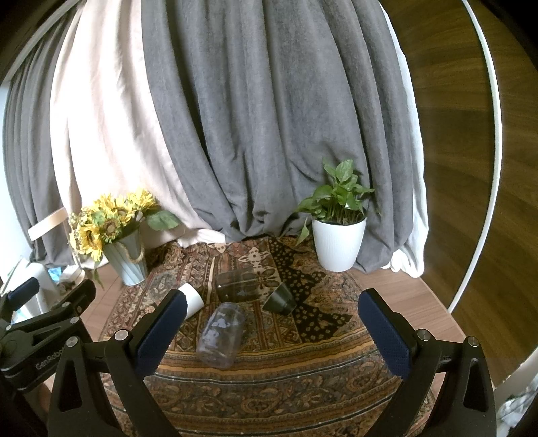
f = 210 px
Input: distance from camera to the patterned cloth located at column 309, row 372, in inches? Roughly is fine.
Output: It's roughly 11 inches from the lens.
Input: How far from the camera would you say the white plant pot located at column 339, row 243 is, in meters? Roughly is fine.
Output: I'd say 0.47 meters.
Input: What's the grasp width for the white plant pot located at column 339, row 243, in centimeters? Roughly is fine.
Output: It's about 12 centimeters across.
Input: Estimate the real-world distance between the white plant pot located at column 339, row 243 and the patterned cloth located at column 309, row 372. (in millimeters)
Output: About 298 millimeters.
